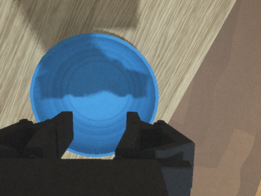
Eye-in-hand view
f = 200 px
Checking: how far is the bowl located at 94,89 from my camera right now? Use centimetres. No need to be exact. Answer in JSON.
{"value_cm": 23}
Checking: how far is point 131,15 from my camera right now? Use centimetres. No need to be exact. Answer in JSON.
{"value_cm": 21}
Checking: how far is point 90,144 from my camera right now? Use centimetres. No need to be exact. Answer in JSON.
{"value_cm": 22}
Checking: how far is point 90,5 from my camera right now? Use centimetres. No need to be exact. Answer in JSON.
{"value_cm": 21}
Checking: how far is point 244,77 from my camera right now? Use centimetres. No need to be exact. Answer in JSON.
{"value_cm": 24}
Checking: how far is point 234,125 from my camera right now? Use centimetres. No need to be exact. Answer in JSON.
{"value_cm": 25}
